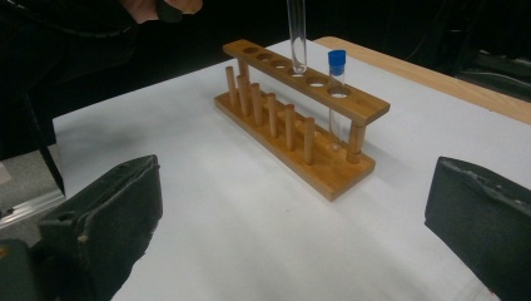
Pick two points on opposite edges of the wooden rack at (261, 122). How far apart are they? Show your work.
True span ≈ 10.3 cm
Opposite edges: (277, 156), (314, 71)
Span in pixels = √((314 - 277)² + (156 - 71)²) = 93 px
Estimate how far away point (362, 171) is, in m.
0.28
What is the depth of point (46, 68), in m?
0.28
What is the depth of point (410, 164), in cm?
30.1
